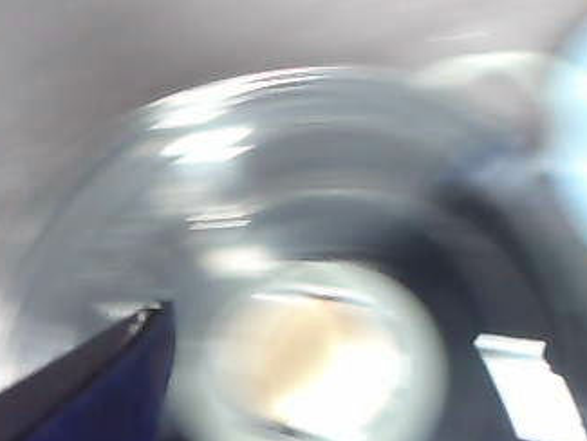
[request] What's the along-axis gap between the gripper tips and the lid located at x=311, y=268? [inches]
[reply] 4.8 in
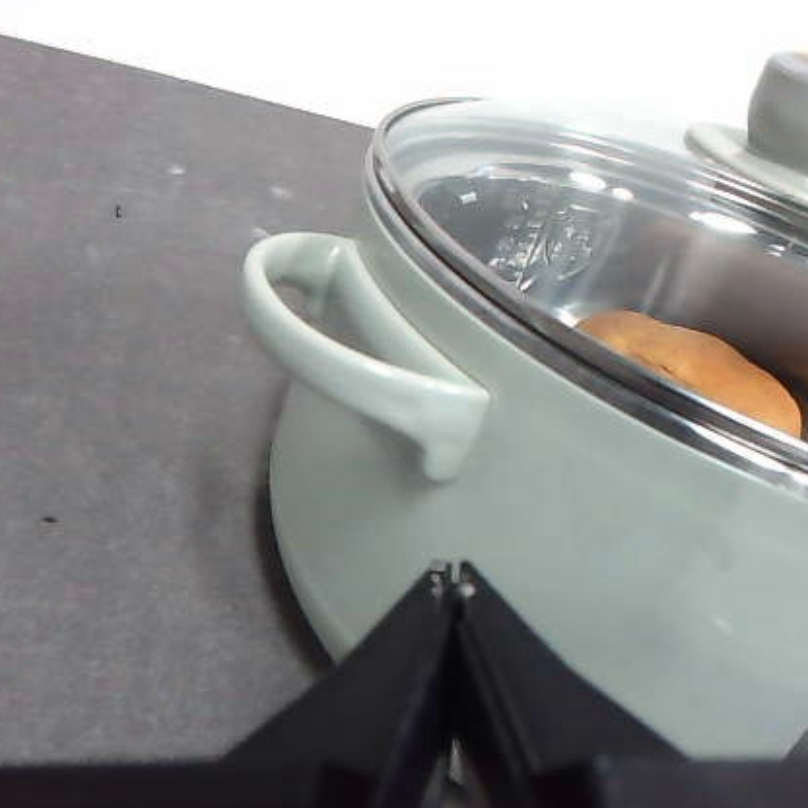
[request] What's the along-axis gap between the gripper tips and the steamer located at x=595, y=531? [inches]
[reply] 1.7 in
